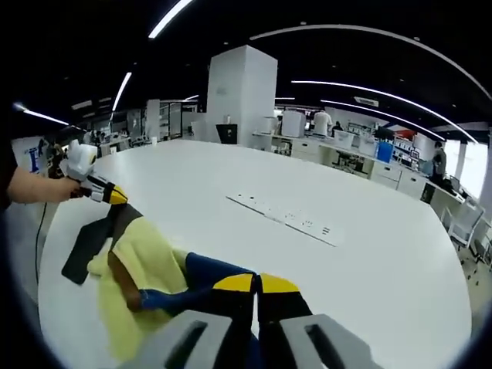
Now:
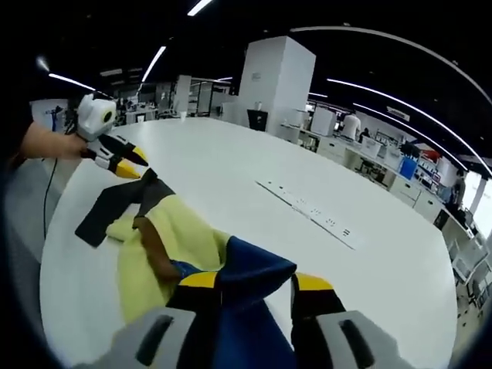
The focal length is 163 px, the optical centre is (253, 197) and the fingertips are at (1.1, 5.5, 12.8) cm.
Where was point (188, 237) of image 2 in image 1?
[152, 262]
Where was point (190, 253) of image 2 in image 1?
[157, 278]
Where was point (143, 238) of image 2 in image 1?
[113, 272]
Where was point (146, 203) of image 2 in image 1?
[115, 237]
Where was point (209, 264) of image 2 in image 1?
[176, 286]
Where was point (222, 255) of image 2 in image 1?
[185, 275]
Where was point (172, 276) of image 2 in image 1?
[140, 307]
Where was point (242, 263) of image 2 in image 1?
[199, 279]
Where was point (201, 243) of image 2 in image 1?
[164, 266]
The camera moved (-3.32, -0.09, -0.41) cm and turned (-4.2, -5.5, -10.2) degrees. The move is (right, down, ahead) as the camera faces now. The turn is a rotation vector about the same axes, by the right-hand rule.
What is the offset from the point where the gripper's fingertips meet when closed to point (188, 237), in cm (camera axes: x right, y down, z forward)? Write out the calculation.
Same point in image 1: (152, 262)
Lens distortion: too large to triangulate
Depth ≈ 18.1 cm
Right of the camera ≈ -7.8 cm
Down from the camera ≈ 4.8 cm
Offset = (right, down, depth) − fingertips = (-7.8, 4.8, 18.1) − (1.1, 5.5, 12.8) = (-8.9, -0.7, 5.3) cm
Is that point where the fingertips would close? no
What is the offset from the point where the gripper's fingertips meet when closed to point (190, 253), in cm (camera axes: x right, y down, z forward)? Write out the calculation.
Same point in image 1: (157, 278)
Lens distortion: too large to triangulate
Depth ≈ 17.1 cm
Right of the camera ≈ -7.3 cm
Down from the camera ≈ 6.5 cm
Offset = (right, down, depth) − fingertips = (-7.3, 6.5, 17.1) − (1.1, 5.5, 12.8) = (-8.4, 1.0, 4.3) cm
Is that point where the fingertips would close? no
